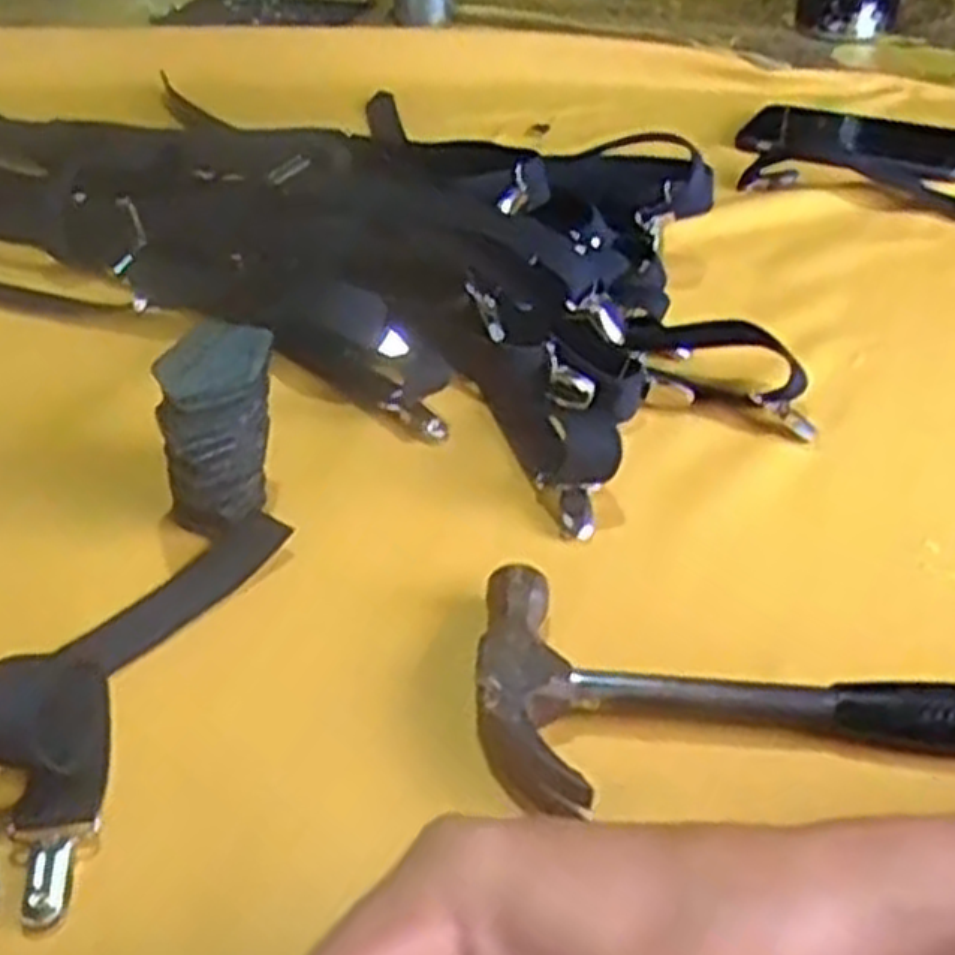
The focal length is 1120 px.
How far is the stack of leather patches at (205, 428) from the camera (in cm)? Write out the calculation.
Edges: (213, 321), (206, 534)
Physical size ~ 8.9 cm
Apparent size = sqrt((213 - 206)**2 + (534 - 321)**2) = 213 px
Depth = focal length * physical size / apparent size = 1120 * 8.9 / 213 = 46.8 cm
